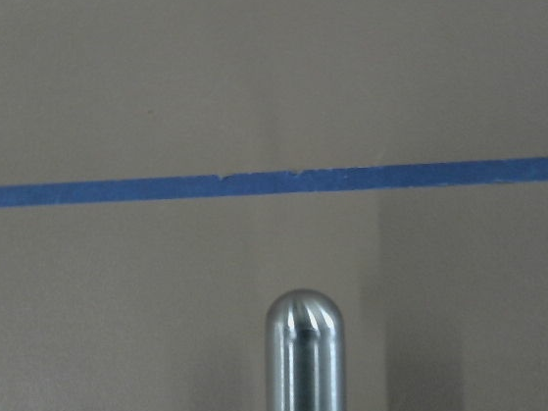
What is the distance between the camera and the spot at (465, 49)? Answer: 18.9 centimeters
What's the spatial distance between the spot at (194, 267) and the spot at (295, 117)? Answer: 7.9 centimeters
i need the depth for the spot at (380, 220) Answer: 19.6 centimeters
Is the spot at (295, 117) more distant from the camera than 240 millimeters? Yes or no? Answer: No
